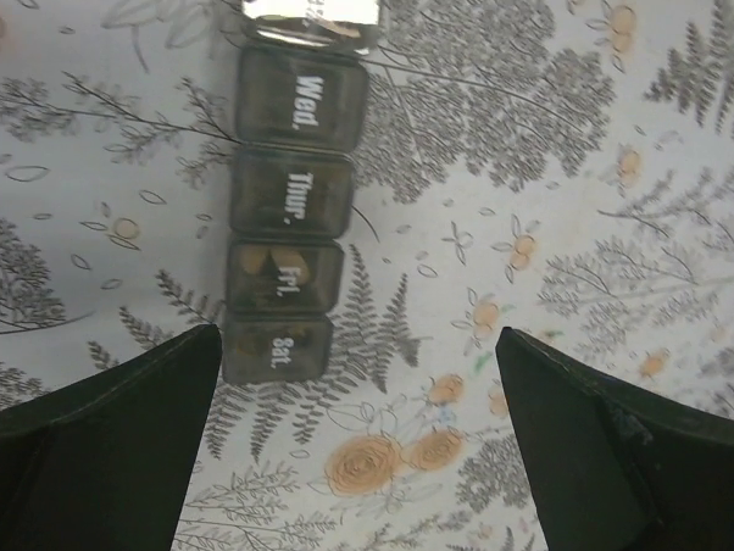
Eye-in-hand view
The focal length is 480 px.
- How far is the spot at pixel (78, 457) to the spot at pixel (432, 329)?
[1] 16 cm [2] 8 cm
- 1
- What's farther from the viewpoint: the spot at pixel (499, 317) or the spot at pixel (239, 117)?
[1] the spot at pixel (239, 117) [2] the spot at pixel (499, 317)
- 2
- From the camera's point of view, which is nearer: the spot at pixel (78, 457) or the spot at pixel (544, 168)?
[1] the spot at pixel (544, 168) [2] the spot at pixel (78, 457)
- 2
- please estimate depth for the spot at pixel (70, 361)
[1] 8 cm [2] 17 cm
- 2
